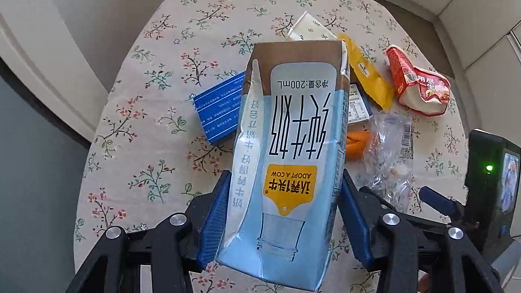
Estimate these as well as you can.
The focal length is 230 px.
If the crushed red noodle cup were slid sideways to the farther side edge of the photo, which edge would it reach, left or right? left
Which way should the camera turn, left or right, for the crushed red noodle cup to still be visible after whatever is at the centre of the current view has left the frame? right
